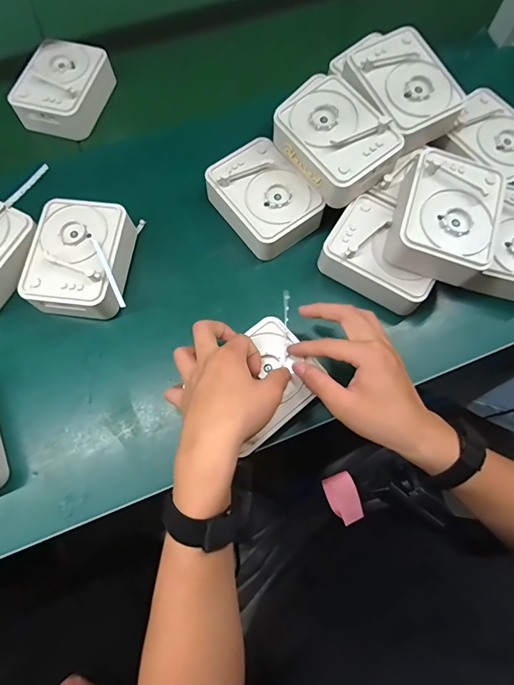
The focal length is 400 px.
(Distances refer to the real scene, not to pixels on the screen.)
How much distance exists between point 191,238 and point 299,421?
261 mm

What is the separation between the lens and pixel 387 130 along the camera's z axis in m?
0.433

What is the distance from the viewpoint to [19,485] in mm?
410

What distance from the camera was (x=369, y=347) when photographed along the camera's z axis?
0.348 metres

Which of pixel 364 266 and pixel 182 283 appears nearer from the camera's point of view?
pixel 364 266

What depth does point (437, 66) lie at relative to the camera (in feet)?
1.496

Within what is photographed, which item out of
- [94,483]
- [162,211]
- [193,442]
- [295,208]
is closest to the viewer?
[193,442]

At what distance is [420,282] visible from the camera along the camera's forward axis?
437 millimetres

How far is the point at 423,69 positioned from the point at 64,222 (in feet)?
1.444

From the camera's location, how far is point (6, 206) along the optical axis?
453 millimetres

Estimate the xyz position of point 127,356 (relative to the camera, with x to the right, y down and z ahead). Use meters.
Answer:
(-0.149, 0.016, 0.458)

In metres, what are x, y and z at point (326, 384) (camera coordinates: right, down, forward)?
(0.063, 0.038, 0.362)

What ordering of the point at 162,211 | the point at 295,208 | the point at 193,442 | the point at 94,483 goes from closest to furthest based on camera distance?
the point at 193,442
the point at 94,483
the point at 295,208
the point at 162,211

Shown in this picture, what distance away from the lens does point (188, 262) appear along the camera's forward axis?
0.495 meters

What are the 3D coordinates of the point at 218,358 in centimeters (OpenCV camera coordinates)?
(-3.4, 1.4, 34.7)

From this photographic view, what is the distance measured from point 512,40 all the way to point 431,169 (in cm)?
36.2

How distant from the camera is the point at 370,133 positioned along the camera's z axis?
0.436 metres

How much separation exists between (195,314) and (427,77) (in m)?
0.377

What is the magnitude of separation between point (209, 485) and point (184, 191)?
0.379 meters

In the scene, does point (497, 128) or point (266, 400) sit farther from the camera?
point (497, 128)

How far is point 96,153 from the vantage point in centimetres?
53.6

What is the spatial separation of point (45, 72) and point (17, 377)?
407mm

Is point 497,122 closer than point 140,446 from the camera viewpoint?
No
